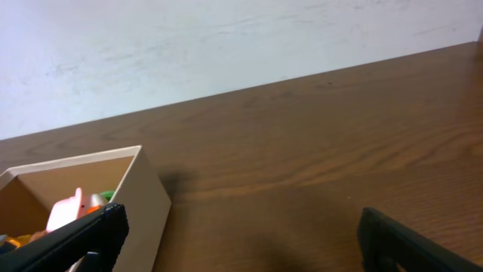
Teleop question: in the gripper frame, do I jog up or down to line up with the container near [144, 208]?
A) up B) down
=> B)
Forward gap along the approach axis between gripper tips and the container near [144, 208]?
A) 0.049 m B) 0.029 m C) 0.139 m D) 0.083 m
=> C)
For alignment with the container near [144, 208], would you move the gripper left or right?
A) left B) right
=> A)
